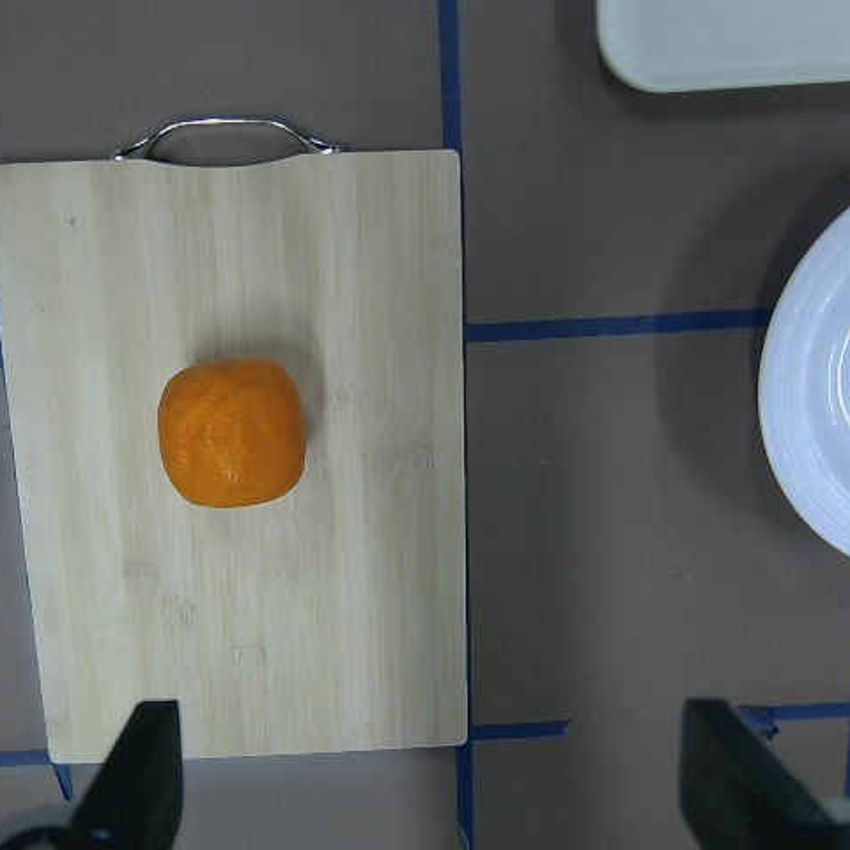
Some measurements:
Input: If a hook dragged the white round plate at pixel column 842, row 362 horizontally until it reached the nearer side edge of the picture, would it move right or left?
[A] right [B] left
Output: [A]
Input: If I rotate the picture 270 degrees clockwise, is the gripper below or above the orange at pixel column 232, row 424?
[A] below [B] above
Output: [B]
